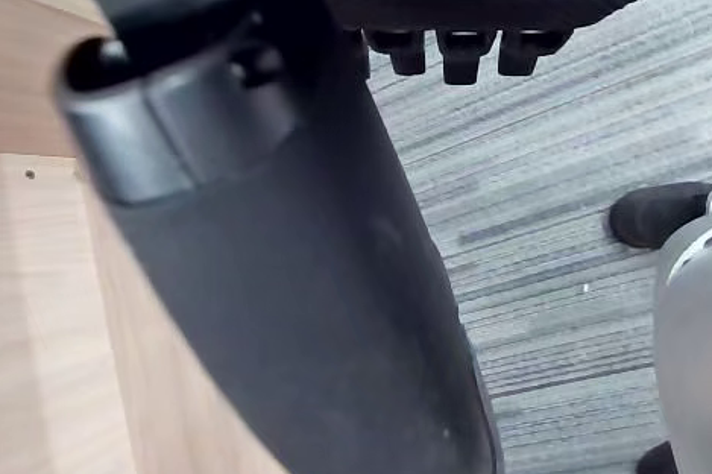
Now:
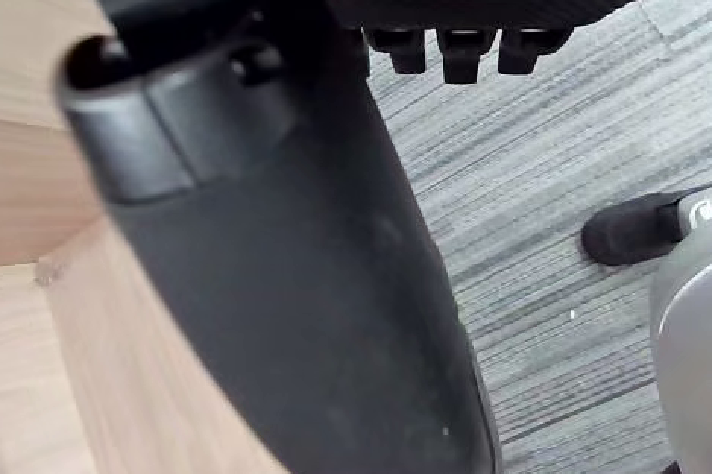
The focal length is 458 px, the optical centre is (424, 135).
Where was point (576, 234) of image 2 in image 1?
[604, 211]
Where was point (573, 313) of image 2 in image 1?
[586, 287]
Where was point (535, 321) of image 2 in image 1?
[547, 288]
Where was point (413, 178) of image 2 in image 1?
[446, 133]
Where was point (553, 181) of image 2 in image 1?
[589, 154]
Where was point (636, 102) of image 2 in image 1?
[693, 85]
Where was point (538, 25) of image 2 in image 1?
on the gripper
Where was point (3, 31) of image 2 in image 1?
out of view
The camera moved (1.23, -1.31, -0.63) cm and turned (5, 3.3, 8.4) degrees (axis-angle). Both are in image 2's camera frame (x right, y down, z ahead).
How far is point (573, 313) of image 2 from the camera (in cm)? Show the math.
In image 1: (586, 287)
Lens distortion: small
With the camera's turn undone = (586, 287) rotated by (-5, -3.3, -8.4) degrees = (585, 305)
Parallax in x = 585 - 573 = 12 px
Pixels from centre = 585 - 424 = 161 px
Depth = (focal length × move right - pixels from centre × move ahead) / parallax = (458 × 1.23 - 161 × (-0.63)) / 12 = (563.34 - (-101.43)) / 12 = 664.77 / 12 = 55.4 cm
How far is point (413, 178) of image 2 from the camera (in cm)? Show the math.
In image 1: (446, 133)
Lens distortion: small
With the camera's turn undone = (446, 133) rotated by (-5, -3.3, -8.4) degrees = (422, 172)
Parallax in x = 422 - 413 = 9 px, too small to triangulate
Depth ≈ 62.8 cm
